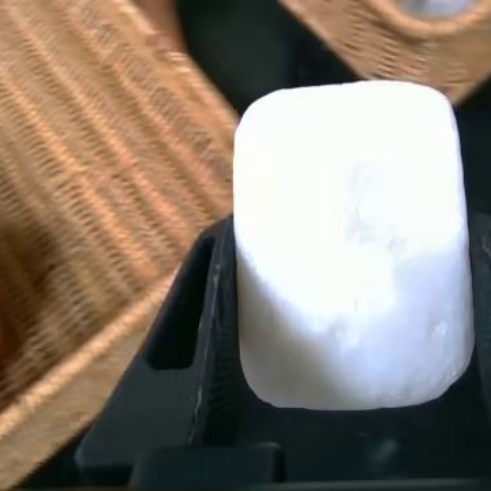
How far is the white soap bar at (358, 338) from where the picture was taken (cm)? 10.5
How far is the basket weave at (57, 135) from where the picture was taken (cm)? 27.6
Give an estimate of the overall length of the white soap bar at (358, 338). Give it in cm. 8.3
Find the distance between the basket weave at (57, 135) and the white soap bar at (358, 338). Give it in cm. 25.8
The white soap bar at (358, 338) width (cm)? 5.6
